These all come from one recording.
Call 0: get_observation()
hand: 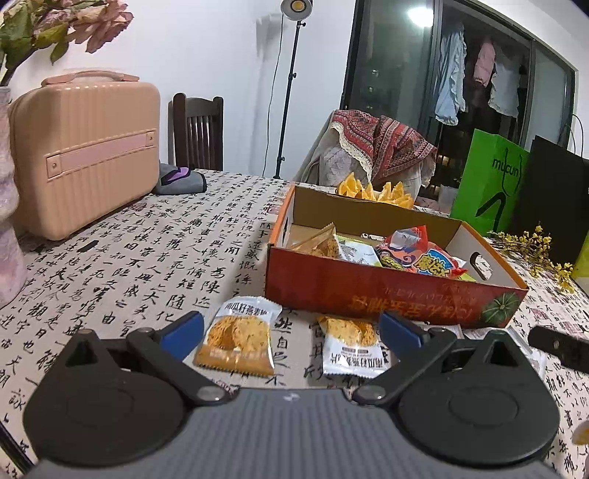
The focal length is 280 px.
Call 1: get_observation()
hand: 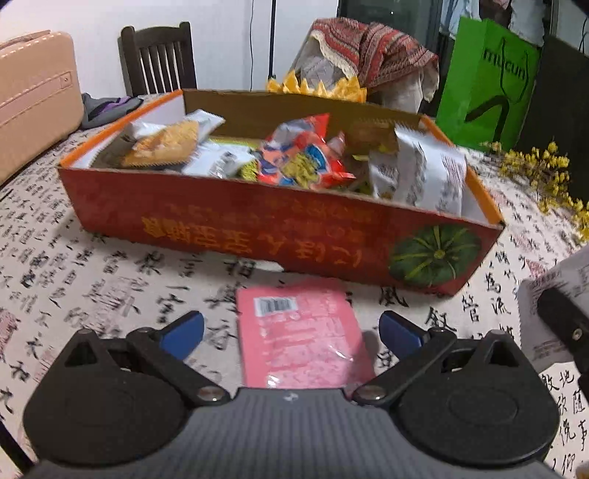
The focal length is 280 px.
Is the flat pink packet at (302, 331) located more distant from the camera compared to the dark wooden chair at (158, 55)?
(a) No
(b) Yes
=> (a)
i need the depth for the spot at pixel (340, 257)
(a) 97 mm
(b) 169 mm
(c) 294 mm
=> (b)
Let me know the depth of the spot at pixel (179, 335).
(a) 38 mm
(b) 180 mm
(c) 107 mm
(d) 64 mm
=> (c)
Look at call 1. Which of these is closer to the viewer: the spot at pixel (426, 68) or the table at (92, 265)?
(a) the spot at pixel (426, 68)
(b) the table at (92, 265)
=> (b)
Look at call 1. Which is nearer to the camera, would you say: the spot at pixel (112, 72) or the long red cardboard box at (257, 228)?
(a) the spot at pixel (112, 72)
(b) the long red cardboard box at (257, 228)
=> (b)
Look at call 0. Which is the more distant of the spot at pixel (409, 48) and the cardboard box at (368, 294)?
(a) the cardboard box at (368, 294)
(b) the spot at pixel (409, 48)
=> (b)
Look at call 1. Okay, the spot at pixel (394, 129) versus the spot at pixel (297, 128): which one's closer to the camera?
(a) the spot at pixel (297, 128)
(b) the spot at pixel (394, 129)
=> (b)
